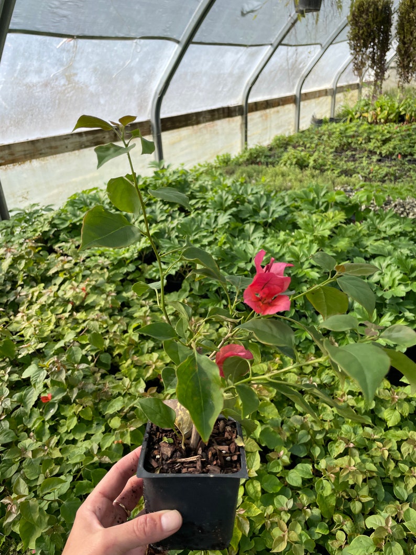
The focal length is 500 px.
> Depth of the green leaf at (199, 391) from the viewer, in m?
0.341 m
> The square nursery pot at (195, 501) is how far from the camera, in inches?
17.3 in
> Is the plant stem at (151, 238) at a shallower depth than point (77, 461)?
yep
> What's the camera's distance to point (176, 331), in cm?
42.3 cm
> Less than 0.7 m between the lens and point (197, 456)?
yep
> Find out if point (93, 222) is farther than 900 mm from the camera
nope
